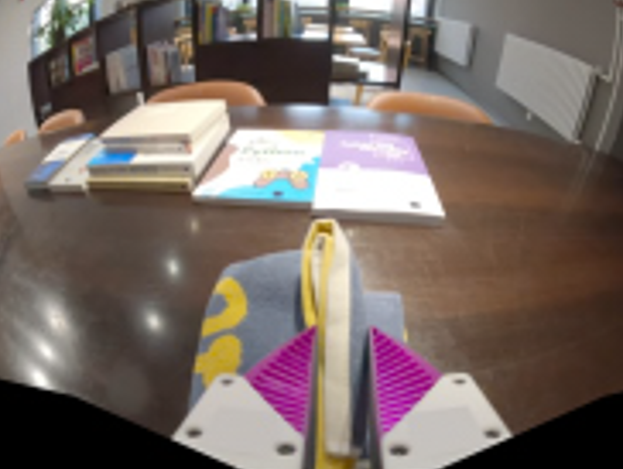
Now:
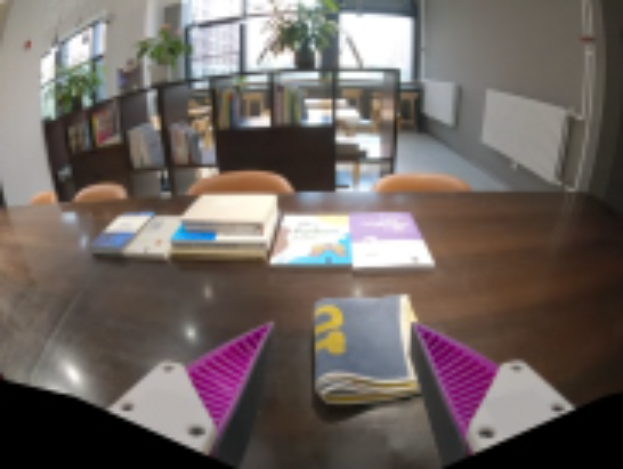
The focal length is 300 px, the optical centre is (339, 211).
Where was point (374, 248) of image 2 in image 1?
[352, 180]
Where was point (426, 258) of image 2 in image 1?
[432, 205]
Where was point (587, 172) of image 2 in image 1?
[609, 138]
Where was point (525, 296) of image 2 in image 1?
[570, 283]
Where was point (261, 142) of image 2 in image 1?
[246, 57]
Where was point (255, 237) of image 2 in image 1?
[179, 157]
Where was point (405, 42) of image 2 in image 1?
out of view
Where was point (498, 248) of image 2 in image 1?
[531, 202]
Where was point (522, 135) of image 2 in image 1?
[541, 85]
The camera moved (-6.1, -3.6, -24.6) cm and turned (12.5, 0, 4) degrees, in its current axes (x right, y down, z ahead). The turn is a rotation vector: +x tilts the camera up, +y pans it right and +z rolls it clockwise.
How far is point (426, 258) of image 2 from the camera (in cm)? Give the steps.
In image 1: (432, 205)
Lens distortion: small
With the camera's turn undone = (432, 205) rotated by (-12.5, 0, -4) degrees = (435, 265)
Disparity in x = 435 - 426 = 9 px, too small to triangulate
Depth ≈ 66.1 cm
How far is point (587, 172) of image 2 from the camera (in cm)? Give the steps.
In image 1: (609, 138)
Lens distortion: too large to triangulate
Depth ≈ 174.3 cm
